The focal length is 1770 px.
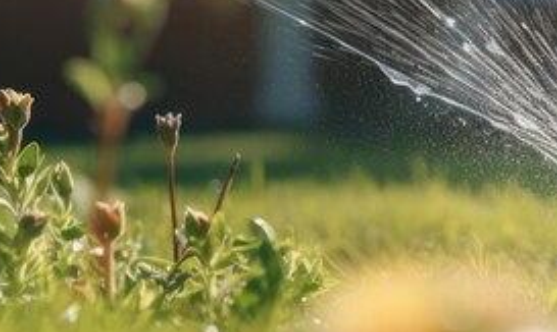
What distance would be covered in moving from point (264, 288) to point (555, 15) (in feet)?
32.6

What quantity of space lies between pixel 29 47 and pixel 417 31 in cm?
616

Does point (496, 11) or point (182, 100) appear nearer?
point (496, 11)

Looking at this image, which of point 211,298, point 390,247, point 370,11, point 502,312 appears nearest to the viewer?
point 502,312

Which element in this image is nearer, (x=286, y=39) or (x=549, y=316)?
(x=549, y=316)

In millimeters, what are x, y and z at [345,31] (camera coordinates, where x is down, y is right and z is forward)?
(-1044, 520, 13721)

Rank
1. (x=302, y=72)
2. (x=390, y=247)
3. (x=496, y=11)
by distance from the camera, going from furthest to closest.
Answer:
(x=302, y=72) > (x=496, y=11) > (x=390, y=247)

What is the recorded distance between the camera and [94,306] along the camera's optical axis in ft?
8.39

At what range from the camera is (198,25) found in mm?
16173

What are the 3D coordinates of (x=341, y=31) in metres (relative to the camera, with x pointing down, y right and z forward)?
(-1.08, 0.51, 14.25)

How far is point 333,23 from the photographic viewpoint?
1611cm

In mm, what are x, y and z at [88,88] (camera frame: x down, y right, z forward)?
(-80, -195, 1842)

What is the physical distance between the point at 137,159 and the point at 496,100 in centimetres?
609

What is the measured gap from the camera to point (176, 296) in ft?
9.31

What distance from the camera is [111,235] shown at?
8.70 feet

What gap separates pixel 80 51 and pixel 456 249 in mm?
12631

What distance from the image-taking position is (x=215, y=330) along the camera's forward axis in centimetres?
245

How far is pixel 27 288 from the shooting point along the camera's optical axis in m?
2.81

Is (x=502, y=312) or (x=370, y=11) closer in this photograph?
(x=502, y=312)

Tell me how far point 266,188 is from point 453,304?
511 cm

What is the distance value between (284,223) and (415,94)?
1861 mm

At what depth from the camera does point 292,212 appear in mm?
5371

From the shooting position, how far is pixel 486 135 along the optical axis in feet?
20.7
